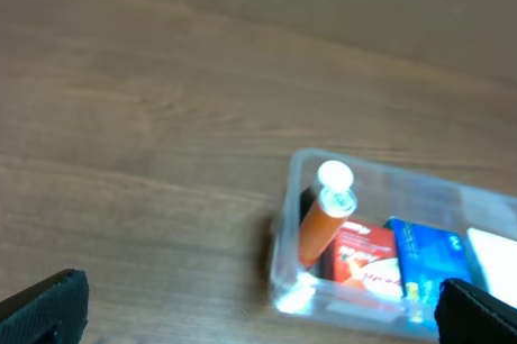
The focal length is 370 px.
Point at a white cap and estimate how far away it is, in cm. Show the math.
Position in the image: (335, 177)
Endpoints: (318, 169), (352, 180)
Apparent size = √((352 - 318)² + (180 - 169)²) = 36 px
Actual size ≈ 3.0 cm
Depth = focal length × actual size / apparent size = 370 × 3.0 / 36 = 30.8 cm
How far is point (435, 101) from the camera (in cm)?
63.2
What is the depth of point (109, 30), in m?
0.533
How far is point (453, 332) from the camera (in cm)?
8.7
